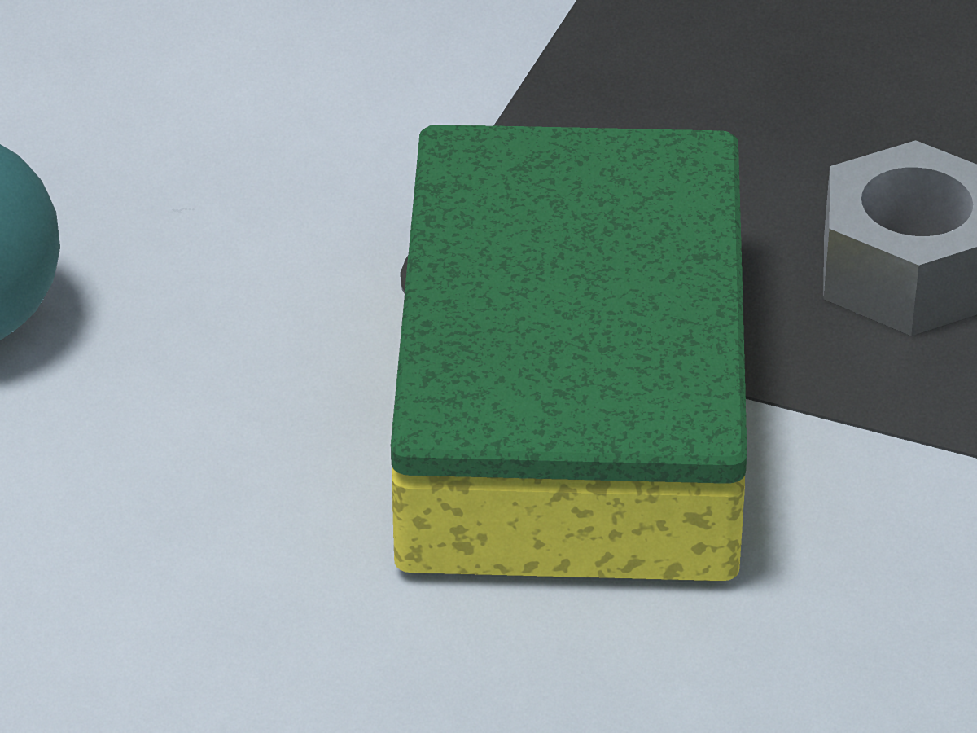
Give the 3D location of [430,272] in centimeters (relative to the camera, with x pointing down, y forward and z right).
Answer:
(-1.6, 56.6, -1.0)

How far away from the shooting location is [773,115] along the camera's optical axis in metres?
0.649

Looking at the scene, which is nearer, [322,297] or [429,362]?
[429,362]

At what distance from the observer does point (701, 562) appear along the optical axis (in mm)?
545

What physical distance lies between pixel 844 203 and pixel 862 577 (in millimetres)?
81

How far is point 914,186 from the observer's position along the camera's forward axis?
0.611 metres

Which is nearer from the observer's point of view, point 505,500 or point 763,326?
point 505,500

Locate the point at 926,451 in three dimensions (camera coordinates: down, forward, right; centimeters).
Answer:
(1.5, 57.6, 7.7)

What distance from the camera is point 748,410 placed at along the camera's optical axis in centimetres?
58.4

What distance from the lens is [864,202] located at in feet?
1.991

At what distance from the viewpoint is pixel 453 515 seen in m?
0.541

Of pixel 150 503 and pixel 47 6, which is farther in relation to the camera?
pixel 47 6

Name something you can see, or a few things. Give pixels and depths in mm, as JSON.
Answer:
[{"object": "sponge", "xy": [571, 356], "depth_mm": 550}]

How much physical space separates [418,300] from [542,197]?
0.036 meters

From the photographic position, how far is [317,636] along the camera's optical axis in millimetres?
542

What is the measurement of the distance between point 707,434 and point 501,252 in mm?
58

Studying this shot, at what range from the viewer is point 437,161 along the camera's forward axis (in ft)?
1.935

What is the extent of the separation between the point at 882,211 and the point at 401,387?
117 millimetres
